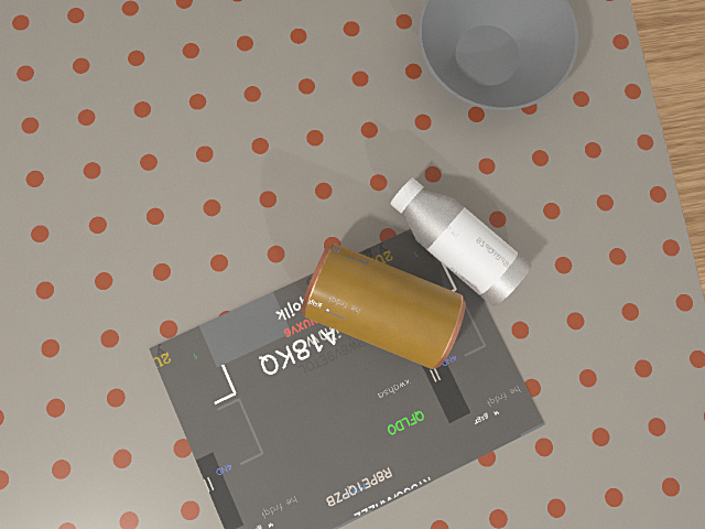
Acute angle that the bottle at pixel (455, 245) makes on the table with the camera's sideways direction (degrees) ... 41
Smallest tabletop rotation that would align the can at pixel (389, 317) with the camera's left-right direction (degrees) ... 22
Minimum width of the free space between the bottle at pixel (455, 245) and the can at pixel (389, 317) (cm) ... 1.4
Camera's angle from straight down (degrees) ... 8
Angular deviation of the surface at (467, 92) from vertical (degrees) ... 45
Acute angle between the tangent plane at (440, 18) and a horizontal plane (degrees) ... 45
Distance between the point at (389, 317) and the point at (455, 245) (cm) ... 8.5
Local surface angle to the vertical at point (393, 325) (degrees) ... 65
